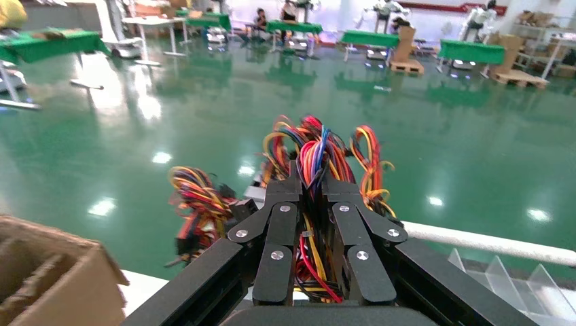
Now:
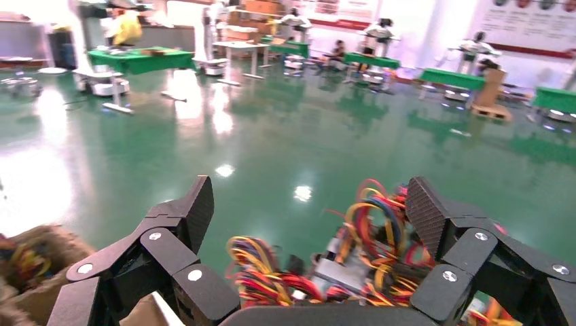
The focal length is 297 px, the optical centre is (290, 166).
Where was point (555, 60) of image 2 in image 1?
[453, 15]
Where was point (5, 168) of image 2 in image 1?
out of view
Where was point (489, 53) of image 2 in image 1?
[399, 11]
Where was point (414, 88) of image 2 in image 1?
[338, 51]
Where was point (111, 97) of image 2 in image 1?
[6, 93]
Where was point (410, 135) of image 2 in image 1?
[339, 96]
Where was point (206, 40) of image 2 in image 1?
[112, 17]
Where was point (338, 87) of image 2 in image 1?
[266, 57]
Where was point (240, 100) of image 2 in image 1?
[165, 81]
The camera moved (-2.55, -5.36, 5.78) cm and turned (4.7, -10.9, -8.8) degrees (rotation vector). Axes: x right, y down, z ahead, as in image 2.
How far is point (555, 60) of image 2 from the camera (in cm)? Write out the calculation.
Match in image 1: (453, 15)
Lens distortion: small
Corrected for the turn = (453, 15) rotated by (-4.7, 10.9, 8.8) degrees = (551, 59)
Shift in x = 551 − 555 = -4 px, too small to triangulate
Depth by eye ≈ 633.2 cm
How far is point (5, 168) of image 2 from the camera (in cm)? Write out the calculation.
Match in image 1: out of view, so can't triangulate
Depth by eye ≈ 233.7 cm
